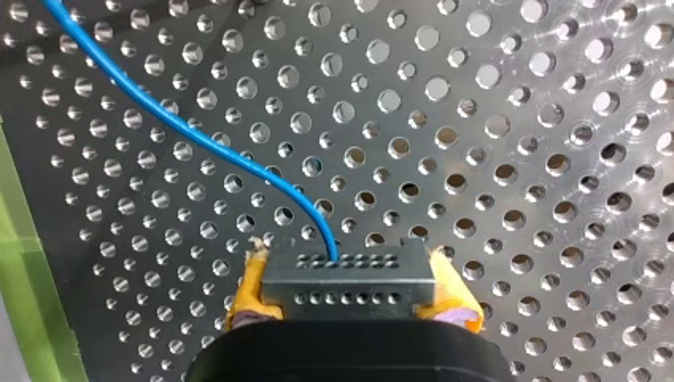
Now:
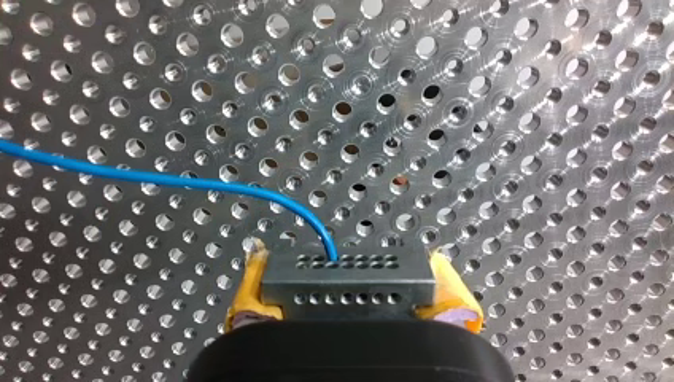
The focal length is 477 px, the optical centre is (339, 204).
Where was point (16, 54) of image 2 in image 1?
[400, 122]
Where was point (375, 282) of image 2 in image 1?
moved
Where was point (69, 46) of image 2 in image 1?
[460, 112]
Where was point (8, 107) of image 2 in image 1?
[374, 178]
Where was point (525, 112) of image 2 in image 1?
out of view
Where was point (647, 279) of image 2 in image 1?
out of view
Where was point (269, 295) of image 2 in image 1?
moved
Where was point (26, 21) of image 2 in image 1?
[419, 87]
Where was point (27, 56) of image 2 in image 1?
[410, 124]
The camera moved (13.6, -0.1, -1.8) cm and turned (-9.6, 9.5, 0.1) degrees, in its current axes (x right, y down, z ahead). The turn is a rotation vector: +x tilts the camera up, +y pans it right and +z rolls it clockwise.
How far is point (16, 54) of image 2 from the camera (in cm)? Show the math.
In image 1: (400, 122)
Lens distortion: small
With the camera's turn undone = (400, 122) rotated by (9.6, -9.5, -0.1) degrees = (321, 37)
Shift in x = 321 − 16 = 305 px
Pixels from centre = 321 − 339 = -18 px
Depth = (focal length × move right − pixels from centre × move ahead) / shift = (477 × 13.6 − (-18) × (-1.8)) / 305 = (6487.2 − 32.4) / 305 = 6454.8 / 305 = 21.2 cm
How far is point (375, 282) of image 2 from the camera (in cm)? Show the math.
In image 1: it moved, so can't triangulate
Estimated depth ≈ 11.0 cm
